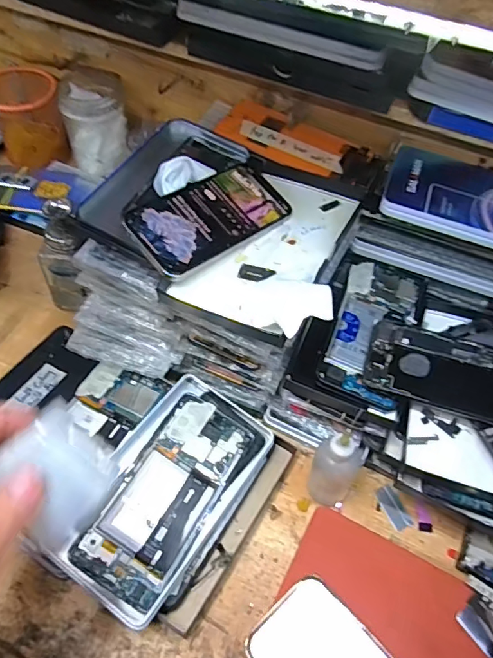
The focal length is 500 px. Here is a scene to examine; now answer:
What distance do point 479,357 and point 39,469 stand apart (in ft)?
1.188

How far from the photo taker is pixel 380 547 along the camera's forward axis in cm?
41.2

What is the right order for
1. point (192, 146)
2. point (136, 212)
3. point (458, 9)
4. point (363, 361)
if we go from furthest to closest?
point (192, 146) → point (363, 361) → point (136, 212) → point (458, 9)

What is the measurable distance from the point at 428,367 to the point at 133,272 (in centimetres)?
26.6

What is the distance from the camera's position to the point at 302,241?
1.445 ft

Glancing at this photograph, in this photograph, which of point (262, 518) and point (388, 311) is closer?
point (262, 518)

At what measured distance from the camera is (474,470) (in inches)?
15.59

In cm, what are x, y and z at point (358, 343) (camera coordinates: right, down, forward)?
(10.2, 1.3, 45.2)

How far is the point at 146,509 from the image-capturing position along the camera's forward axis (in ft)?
1.250

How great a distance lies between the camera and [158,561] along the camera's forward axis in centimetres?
36.5

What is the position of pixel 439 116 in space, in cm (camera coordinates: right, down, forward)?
(16.1, -17.7, 41.4)

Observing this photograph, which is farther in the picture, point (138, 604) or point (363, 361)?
point (363, 361)

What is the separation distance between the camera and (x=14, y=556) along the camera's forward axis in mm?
387

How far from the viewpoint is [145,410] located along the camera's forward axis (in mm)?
443

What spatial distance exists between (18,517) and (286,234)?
0.305m

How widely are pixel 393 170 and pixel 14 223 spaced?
43.2 cm

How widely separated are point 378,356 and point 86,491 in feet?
0.904

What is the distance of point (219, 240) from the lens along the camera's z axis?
413mm

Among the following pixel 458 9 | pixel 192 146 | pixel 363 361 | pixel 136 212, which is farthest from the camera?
pixel 192 146

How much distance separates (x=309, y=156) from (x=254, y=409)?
10.16 inches

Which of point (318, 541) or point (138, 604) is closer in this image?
point (138, 604)

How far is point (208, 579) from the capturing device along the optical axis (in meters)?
0.388

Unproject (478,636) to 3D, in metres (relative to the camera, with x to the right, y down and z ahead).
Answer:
(0.174, 0.230, 0.373)
